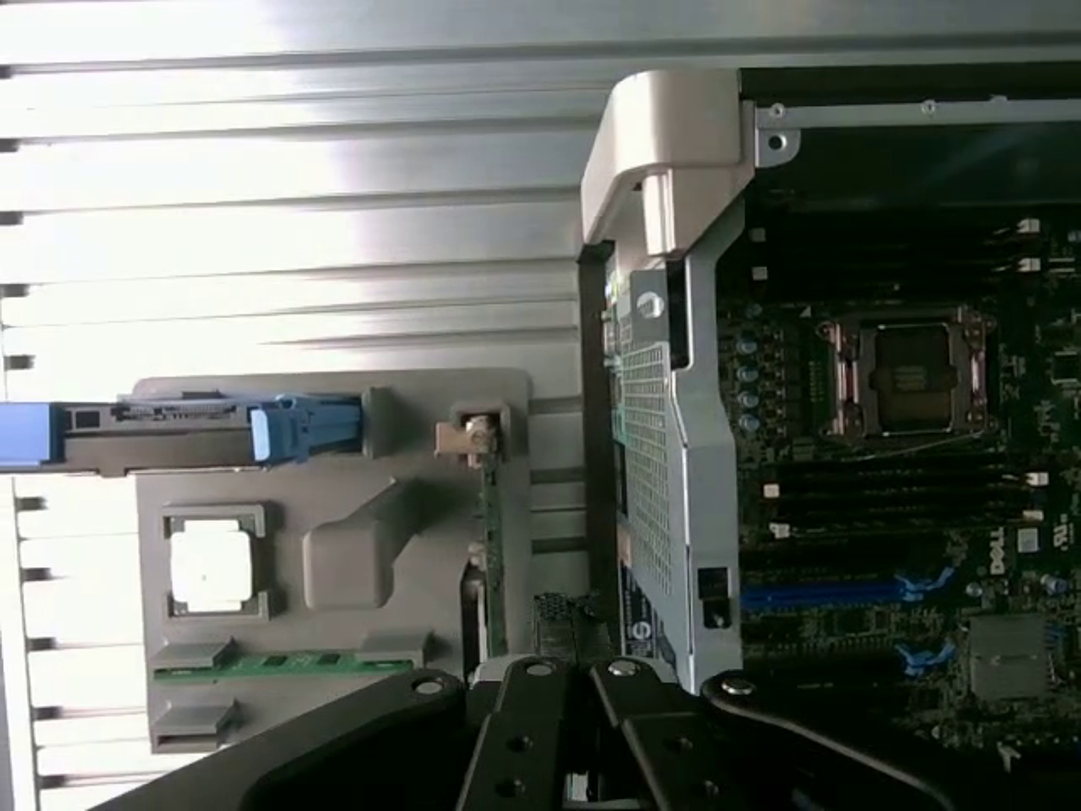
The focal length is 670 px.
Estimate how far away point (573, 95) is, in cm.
37.2
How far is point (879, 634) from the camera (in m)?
0.370
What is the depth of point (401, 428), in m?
0.372
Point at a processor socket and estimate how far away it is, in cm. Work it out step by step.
Position in the image: (909, 367)
Endpoints: (833, 379), (985, 369)
Span in pixels = √((985 − 833)² + (379 − 369)²) = 152 px
True span ≈ 8.5 cm
Depth = focal length × true span ÷ span in pixels = 670 × 8.5 ÷ 152 = 37.5 cm
